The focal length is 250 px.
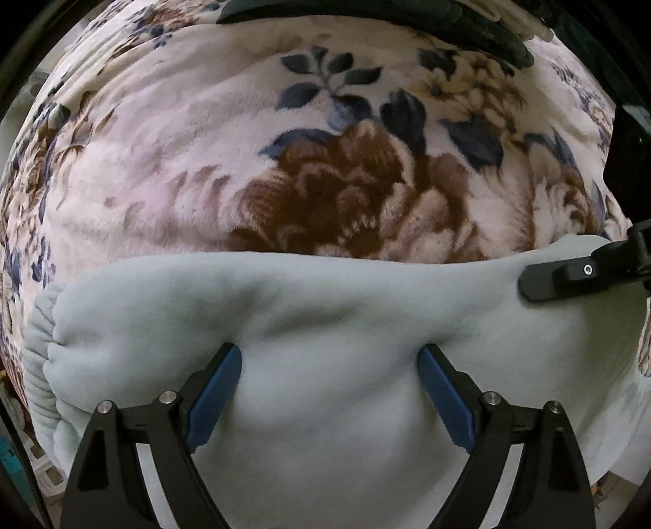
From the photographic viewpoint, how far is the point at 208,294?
91 millimetres

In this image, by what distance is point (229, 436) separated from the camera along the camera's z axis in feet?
0.30

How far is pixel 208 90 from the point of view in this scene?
0.336ft

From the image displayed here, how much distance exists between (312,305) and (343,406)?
0.05 meters

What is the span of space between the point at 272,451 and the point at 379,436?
0.05 metres

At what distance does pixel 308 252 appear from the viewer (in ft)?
0.34

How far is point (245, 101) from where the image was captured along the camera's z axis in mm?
104

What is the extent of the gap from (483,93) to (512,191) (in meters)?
0.08

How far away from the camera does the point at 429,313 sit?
0.10 meters

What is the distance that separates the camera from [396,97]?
10.8cm

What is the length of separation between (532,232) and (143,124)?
24.9 centimetres

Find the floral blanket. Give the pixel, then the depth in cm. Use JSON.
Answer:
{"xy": [195, 163], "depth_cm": 10.2}

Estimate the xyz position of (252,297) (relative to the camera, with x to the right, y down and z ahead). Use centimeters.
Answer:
(-3.0, 0.9, 9.4)

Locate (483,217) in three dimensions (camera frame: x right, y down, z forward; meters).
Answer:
(0.081, -0.030, 0.107)

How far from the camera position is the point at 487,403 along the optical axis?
61 mm
